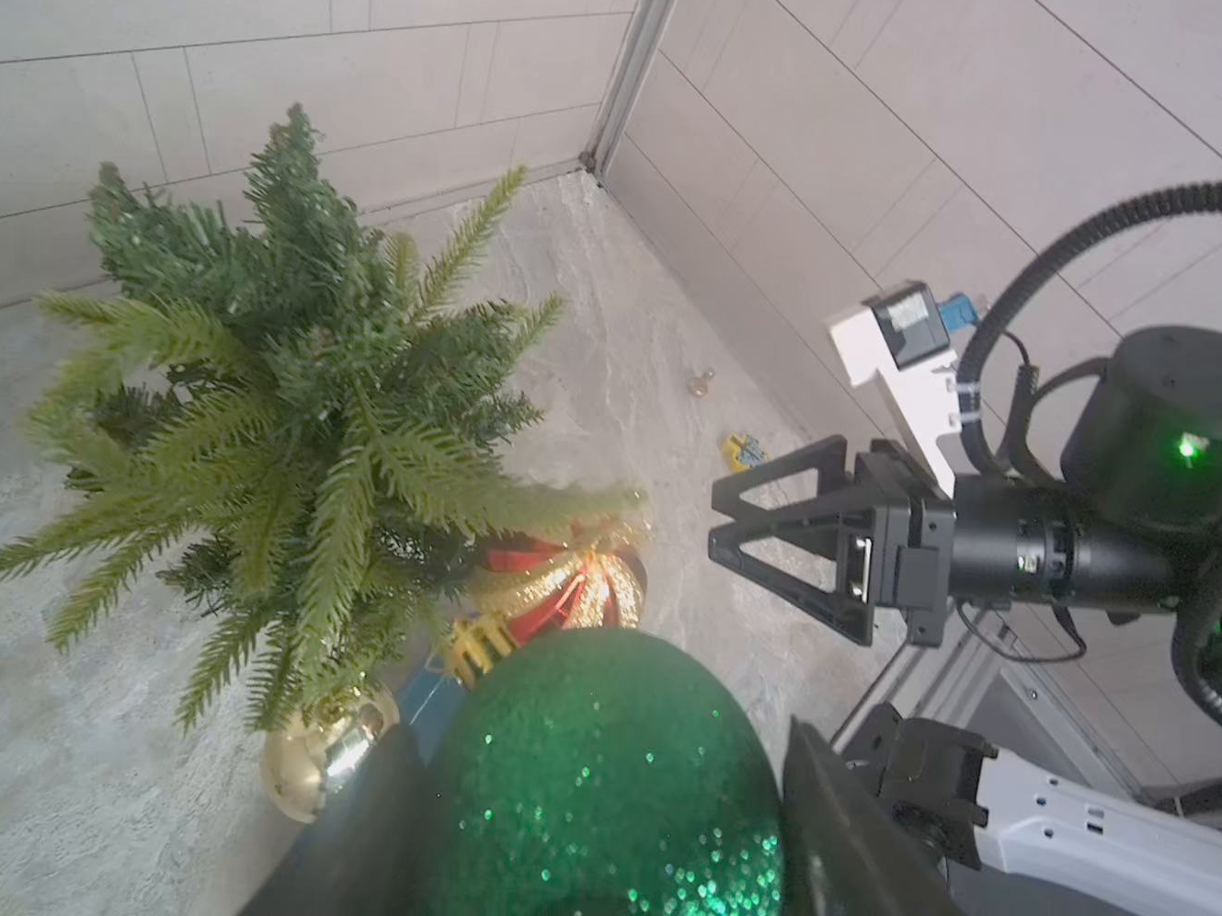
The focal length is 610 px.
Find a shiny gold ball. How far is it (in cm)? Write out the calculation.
Position in the image: (311, 757)
Opposite edges: (271, 797), (363, 697)
Size in the image = √((363 − 271)² + (797 − 697)²) = 136 px
True size ≈ 5.6 cm
Depth = focal length × true size ÷ size in the image = 610 × 5.6 ÷ 136 = 25.1 cm
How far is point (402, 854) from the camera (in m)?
0.08
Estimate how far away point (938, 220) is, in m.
0.65
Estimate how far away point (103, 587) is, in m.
0.29
